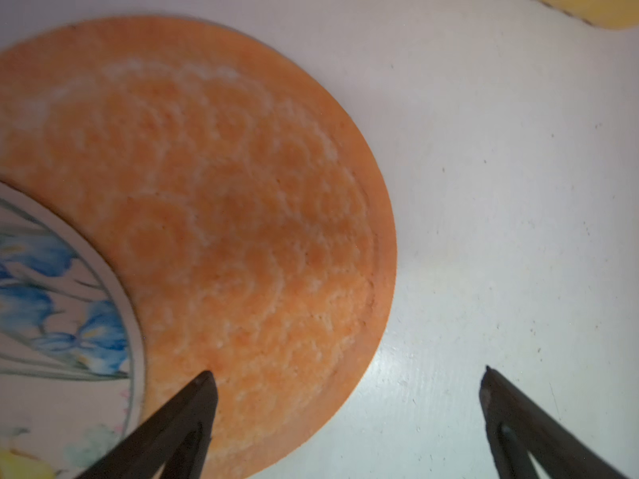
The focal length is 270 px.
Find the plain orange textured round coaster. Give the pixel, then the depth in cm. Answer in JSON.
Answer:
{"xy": [219, 199], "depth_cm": 13.6}

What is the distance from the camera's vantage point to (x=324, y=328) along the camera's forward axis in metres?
0.155

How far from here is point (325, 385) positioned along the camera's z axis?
0.521 feet

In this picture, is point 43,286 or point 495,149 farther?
point 495,149

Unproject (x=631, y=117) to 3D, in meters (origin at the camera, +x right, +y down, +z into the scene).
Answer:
(0.278, -0.102, 0.211)

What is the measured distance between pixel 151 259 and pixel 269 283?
0.179ft

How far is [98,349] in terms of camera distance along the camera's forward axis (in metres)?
0.130

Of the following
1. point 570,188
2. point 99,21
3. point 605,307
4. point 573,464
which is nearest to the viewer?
point 573,464

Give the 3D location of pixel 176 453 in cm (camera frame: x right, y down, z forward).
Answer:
(-4.2, 6.0, 8.5)

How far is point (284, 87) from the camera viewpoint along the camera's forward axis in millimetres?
138

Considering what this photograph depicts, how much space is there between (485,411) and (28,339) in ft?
0.596

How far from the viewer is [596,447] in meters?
0.238

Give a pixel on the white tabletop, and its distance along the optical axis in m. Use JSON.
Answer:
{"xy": [542, 207], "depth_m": 0.194}

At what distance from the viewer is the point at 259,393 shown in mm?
151

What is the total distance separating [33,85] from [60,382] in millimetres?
116

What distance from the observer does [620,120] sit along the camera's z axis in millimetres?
208

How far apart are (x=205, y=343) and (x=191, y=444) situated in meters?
0.057

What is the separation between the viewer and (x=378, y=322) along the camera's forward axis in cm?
16.3
